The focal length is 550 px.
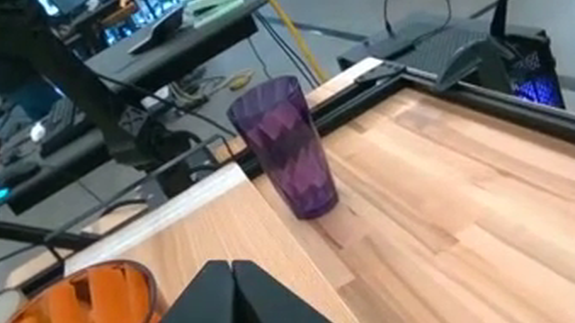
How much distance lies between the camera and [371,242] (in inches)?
23.74

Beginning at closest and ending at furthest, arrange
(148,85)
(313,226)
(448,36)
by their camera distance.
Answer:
(313,226)
(148,85)
(448,36)

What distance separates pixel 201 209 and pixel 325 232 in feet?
0.660

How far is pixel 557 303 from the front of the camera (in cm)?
45.4

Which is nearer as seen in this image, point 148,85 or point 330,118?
point 330,118

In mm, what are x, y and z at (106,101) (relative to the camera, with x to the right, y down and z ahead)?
(-244, -82, 719)

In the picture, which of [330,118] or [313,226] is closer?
[313,226]

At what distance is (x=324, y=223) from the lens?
26.23 inches

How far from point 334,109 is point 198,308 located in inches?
32.57

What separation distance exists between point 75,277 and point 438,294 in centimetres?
35.8

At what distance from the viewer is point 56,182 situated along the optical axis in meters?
1.166

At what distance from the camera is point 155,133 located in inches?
30.47

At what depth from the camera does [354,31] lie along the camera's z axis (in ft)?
12.541

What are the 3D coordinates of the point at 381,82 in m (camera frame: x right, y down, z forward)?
(0.140, -0.121, 0.899)

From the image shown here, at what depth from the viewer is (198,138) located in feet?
2.720

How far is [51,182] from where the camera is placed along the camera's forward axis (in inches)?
45.75

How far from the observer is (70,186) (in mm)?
1189

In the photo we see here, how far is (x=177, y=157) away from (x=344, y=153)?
0.240 meters

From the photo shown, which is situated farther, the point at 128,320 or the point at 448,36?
the point at 448,36

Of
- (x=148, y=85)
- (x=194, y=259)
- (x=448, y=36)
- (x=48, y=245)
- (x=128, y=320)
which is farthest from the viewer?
(x=448, y=36)

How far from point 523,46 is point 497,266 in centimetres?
86.4

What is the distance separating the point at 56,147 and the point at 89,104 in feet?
2.000

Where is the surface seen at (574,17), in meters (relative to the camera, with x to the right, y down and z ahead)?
(1.299, -0.660, 2.865)
